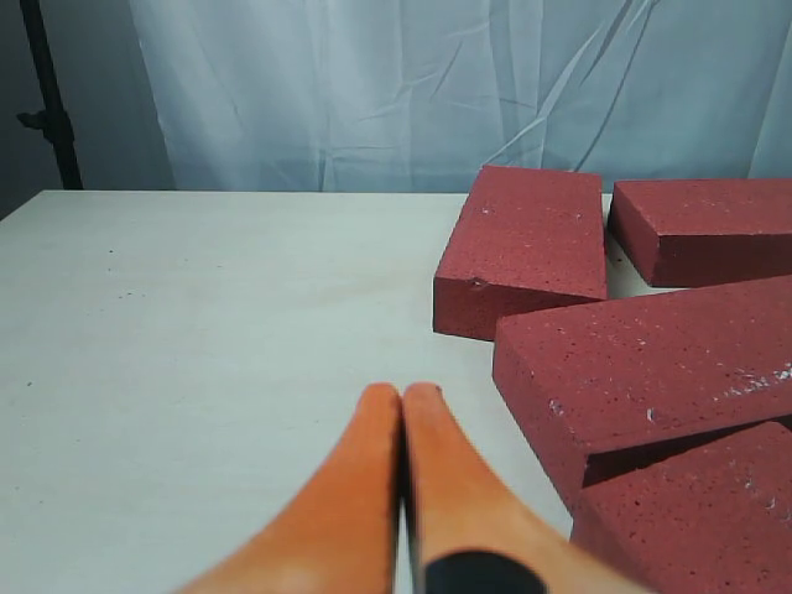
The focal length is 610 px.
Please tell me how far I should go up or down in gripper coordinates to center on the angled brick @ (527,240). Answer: down: 0.077 metres
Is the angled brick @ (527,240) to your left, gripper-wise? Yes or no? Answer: no
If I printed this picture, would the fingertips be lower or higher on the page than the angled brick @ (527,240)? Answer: lower
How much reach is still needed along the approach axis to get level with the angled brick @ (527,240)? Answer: 0.361 metres
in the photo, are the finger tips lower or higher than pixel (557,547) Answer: higher
